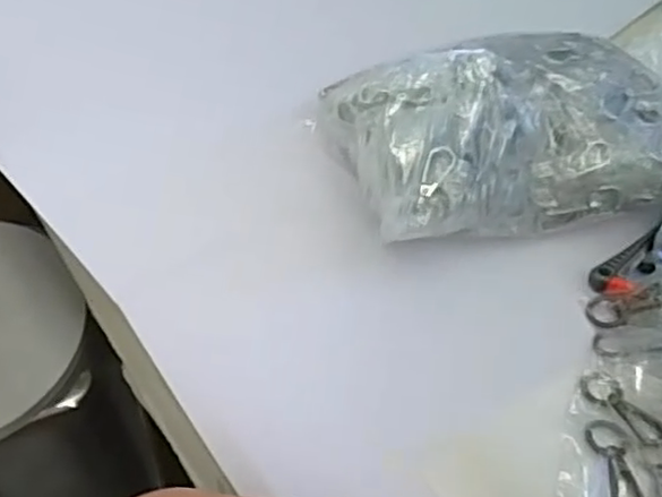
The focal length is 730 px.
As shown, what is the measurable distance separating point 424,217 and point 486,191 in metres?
0.04

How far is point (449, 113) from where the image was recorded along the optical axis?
469 mm

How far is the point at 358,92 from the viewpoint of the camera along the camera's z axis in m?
0.52

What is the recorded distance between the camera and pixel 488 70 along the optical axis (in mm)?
489

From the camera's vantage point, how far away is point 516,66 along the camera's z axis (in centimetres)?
49.7

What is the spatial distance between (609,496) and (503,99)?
24.1 centimetres

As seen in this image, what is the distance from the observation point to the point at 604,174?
49.7 cm

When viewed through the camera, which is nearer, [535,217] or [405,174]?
[405,174]

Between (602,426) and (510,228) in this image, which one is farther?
(510,228)

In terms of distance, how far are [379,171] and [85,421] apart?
0.47 m

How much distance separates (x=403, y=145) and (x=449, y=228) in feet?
0.19

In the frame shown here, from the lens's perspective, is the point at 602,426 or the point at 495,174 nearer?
the point at 602,426

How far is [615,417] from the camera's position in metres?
0.43

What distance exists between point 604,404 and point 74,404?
1.785 feet

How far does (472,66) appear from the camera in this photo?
49.2 cm

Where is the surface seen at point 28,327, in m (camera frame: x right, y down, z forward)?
(-0.323, 0.085, 0.751)

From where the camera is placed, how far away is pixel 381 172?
472mm

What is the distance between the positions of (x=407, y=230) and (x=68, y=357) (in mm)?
458

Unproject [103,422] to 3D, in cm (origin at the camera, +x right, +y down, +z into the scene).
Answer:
(-24.2, 18.5, 75.8)

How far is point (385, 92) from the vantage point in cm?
50.0

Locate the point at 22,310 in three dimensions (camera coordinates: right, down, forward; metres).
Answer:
(-0.333, 0.067, 0.757)
